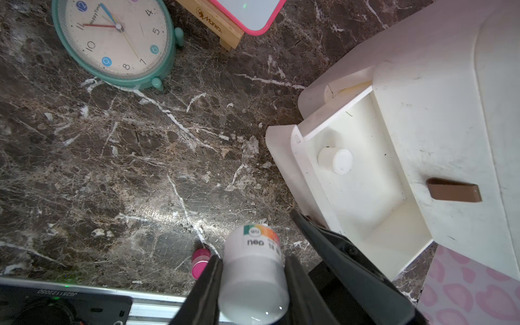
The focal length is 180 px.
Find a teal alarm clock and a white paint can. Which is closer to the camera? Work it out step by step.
Teal alarm clock: pixel (115, 42), depth: about 22.3 cm
White paint can: pixel (253, 281), depth: about 6.9 cm
Depths: 6.9 < 22.3
Closer to the camera: white paint can
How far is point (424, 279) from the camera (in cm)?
58.4
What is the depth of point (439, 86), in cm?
14.3
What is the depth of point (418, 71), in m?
0.151
